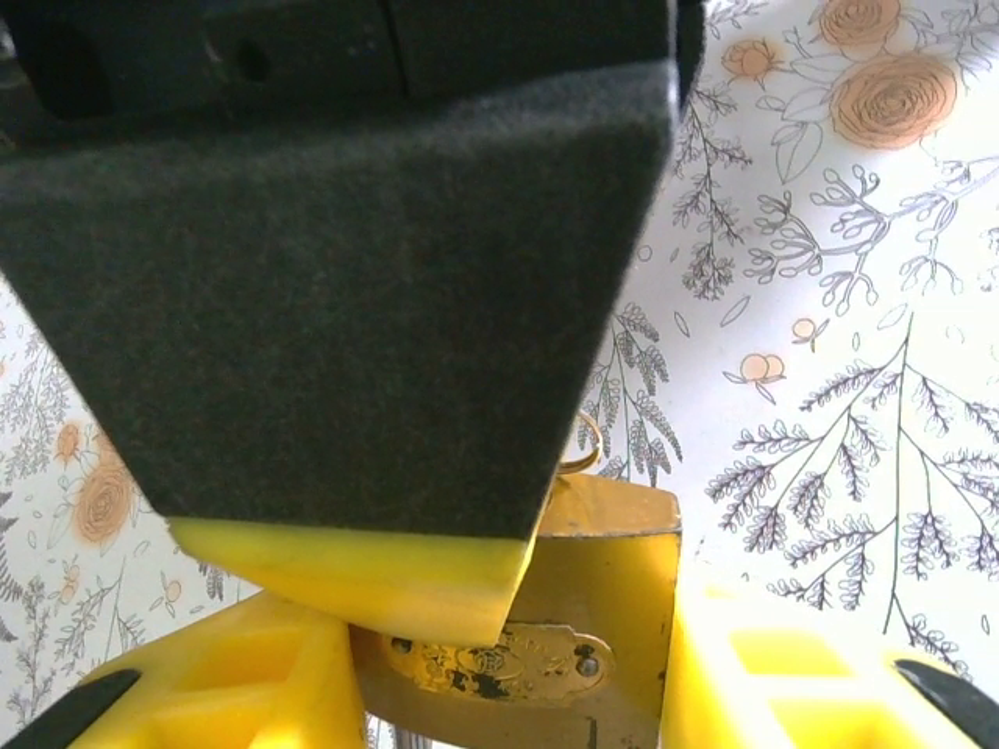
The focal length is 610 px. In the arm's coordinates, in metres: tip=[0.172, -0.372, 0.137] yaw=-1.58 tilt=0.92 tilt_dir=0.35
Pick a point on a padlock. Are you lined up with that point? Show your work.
Padlock: at (539, 624)
Going straight down, the gripper lands at: (516, 597)
Offset right in the picture ≈ 0.012 m
Offset up in the picture ≈ -0.004 m
Picture right, in the arm's axes = (cos(yaw), sin(yaw)) = (cos(-1.58), sin(-1.58)) = (-0.009, -1.000)
Picture up, in the arm's axes = (-sin(yaw), cos(yaw)) = (1.000, -0.009)
Move = offset right * picture right + offset up * picture up = 0.012 * (-0.009, -1.000) + (-0.004) * (1.000, -0.009) = (-0.004, -0.012) m
New position = tip + move = (0.172, -0.372) + (-0.004, -0.012) = (0.168, -0.384) m
Length of the move = sqrt((-0.004)^2 + (-0.012)^2) = 0.013 m
Lined up (within 0.02 m)? 0.013 < 0.02, so yes
